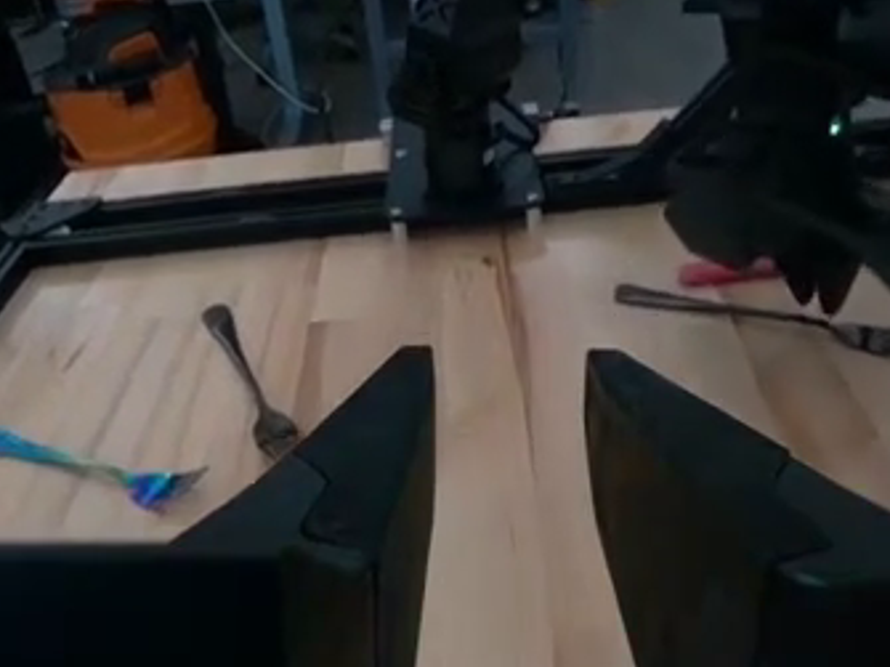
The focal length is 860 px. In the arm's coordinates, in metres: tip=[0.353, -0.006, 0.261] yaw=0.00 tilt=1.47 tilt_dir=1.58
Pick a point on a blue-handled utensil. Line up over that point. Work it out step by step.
Blue-handled utensil: pixel (155, 487)
Spot straight below the gripper: below the image
Offset right in the image ≈ -0.201 m
Offset up in the image ≈ 0.274 m
Image right, in the arm's axes = (cos(yaw), sin(yaw)) = (cos(0.00), sin(0.00)) = (1.000, 0.000)
Image up, in the arm's axes = (-sin(yaw), cos(yaw)) = (0.000, 1.000)
Move = offset right × image right + offset up × image up = -0.201 × (1.000, 0.000) + 0.274 × (0.000, 1.000) = (-0.201, 0.274) m
Goal = tip + move = (0.353, -0.006) + (-0.201, 0.274) = (0.152, 0.268) m
Distance to move = √((-0.201)² + 0.274²) = 0.340 m
Already lined up (within 0.02 m)? 0.340 ≥ 0.02, so no
